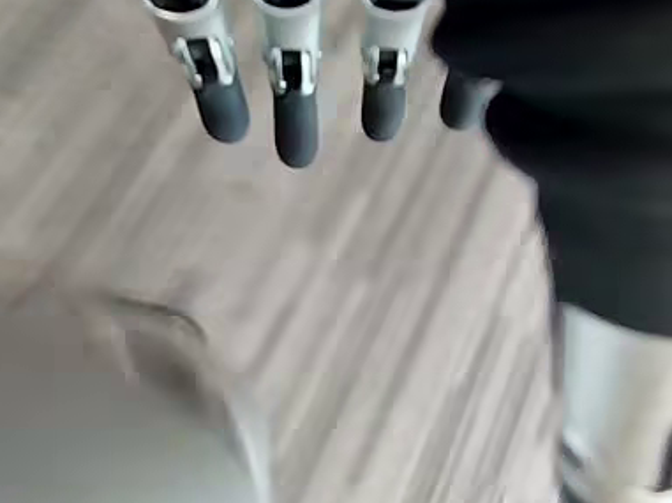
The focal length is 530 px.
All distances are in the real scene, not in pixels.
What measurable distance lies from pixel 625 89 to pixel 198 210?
59.6 centimetres

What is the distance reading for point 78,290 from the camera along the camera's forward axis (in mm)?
540

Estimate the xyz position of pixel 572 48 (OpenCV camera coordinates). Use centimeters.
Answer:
(2.1, -1.8, 4.8)

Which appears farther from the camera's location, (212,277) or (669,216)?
(212,277)

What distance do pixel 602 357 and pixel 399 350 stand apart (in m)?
0.74

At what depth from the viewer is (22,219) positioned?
0.52m

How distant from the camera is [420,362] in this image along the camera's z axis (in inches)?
31.78

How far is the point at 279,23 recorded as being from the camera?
0.15 metres

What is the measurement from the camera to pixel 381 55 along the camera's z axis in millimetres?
165

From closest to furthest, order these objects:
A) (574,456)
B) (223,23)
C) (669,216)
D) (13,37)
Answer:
(669,216)
(574,456)
(223,23)
(13,37)

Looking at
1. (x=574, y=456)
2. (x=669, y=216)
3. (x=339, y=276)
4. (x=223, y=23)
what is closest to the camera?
(x=669, y=216)

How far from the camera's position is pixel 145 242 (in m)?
0.58

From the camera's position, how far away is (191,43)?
14.4cm

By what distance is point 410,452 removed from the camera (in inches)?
31.36

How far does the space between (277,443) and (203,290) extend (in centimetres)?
22.2

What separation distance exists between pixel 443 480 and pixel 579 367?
2.765 feet

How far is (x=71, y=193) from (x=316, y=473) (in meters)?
0.46

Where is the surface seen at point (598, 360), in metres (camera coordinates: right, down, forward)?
(0.032, 0.013, 0.064)

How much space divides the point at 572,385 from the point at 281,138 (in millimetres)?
137

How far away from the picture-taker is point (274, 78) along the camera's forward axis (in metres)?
0.17

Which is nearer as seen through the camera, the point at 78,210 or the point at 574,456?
the point at 574,456

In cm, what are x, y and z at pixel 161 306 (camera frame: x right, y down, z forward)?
(-18.9, 5.9, 58.7)

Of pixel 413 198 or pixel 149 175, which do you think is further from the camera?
pixel 413 198
